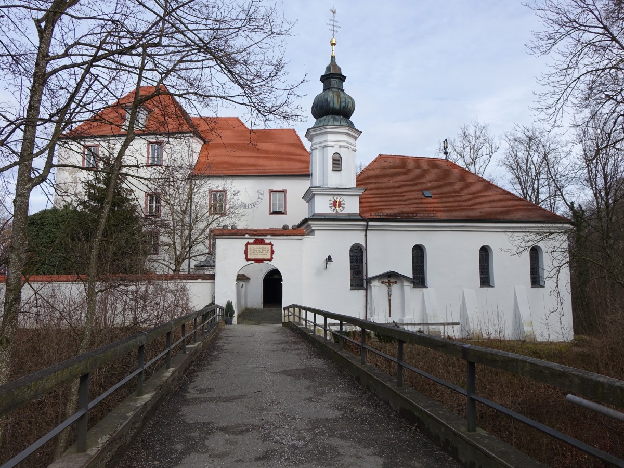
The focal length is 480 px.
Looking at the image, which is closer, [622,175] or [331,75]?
[622,175]

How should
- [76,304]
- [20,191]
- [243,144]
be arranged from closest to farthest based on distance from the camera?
[20,191]
[76,304]
[243,144]

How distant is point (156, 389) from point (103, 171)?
169 inches

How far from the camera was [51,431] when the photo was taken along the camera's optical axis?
3076 mm

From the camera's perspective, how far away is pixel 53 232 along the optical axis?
2545 centimetres

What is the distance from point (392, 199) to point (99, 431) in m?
23.9

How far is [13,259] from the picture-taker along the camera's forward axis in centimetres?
670

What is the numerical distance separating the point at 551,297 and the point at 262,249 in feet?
51.6

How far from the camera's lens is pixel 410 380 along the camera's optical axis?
26.8ft

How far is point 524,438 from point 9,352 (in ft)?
23.6

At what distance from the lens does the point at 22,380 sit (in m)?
2.98

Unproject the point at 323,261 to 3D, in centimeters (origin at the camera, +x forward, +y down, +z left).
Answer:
(2427, 140, -56)

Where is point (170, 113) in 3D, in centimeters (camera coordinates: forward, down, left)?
(782, -196, 229)

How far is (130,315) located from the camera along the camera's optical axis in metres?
13.2

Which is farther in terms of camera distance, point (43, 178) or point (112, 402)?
point (112, 402)

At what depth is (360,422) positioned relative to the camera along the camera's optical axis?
210 inches

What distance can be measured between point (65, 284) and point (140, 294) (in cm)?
891

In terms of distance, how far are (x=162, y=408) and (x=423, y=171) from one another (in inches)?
1024

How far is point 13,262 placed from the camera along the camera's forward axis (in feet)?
22.0

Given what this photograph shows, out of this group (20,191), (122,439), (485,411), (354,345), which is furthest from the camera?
(354,345)

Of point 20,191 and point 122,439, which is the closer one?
point 122,439

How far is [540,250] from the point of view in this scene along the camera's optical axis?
26.7 metres

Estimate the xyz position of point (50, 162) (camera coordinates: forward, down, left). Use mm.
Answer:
(7098, -1051, 3848)
